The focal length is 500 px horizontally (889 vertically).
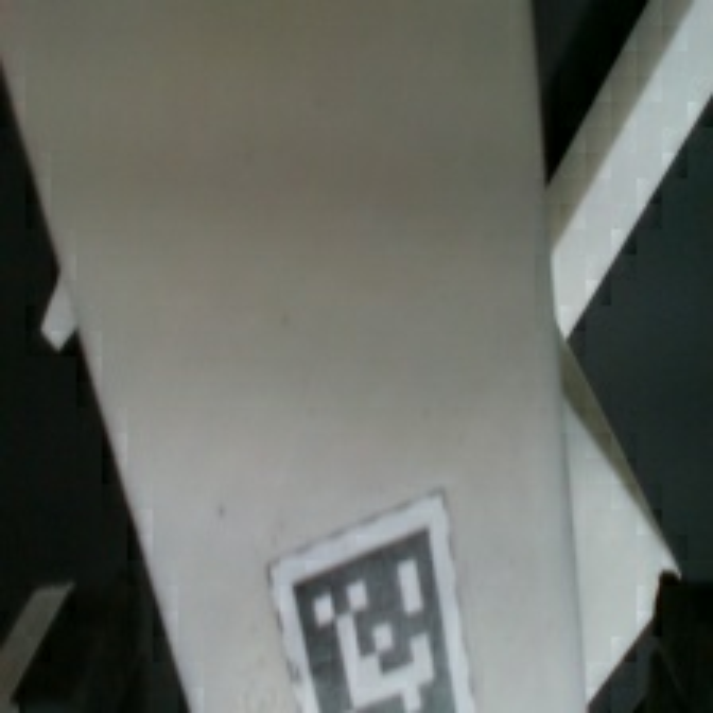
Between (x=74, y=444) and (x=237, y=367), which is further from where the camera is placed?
(x=74, y=444)

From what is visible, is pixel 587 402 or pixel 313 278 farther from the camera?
pixel 587 402

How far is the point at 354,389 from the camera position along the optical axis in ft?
0.216

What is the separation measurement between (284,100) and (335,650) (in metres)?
0.045

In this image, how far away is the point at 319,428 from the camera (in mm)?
67

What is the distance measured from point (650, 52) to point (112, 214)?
0.203 m

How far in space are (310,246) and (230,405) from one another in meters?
0.016

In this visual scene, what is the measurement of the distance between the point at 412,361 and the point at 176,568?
37 millimetres

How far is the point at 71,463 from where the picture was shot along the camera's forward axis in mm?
248

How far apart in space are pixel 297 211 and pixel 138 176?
0.019m

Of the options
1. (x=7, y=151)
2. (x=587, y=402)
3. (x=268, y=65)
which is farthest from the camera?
(x=7, y=151)

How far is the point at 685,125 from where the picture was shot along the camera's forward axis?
0.192m

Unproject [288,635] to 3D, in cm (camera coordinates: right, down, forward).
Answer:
(-1.1, 2.4, 7.4)

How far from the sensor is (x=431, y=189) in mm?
60

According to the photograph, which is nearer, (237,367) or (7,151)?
(237,367)

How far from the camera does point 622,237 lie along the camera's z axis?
0.665 feet

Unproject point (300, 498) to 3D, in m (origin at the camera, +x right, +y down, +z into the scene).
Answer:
(-0.008, 0.011, 0.069)

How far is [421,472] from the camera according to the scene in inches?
2.68

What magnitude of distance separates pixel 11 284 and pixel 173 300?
212mm

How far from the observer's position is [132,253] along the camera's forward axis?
62mm

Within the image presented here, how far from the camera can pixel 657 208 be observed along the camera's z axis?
0.229 metres

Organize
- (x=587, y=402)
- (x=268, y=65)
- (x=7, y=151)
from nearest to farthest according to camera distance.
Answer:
(x=268, y=65) < (x=587, y=402) < (x=7, y=151)

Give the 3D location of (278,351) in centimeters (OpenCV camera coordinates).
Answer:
(-1.1, 0.0, 6.5)
